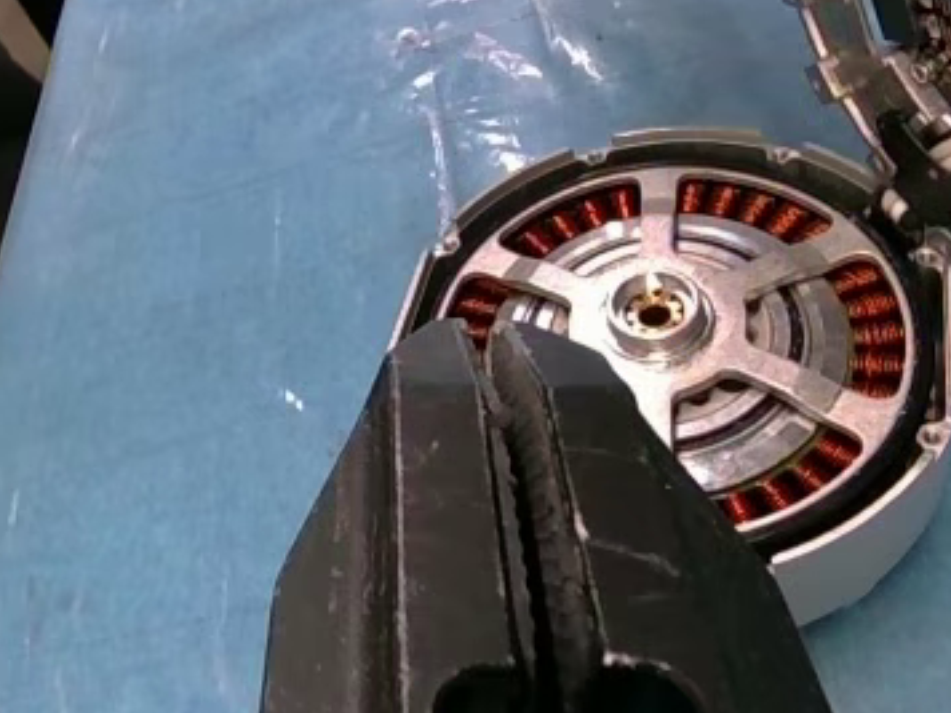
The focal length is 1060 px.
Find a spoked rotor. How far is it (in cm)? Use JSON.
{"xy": [655, 313], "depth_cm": 18.2}
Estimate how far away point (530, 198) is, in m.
0.208
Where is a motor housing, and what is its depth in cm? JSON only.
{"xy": [845, 564], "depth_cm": 15.3}
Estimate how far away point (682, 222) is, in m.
0.194
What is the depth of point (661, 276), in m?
0.186
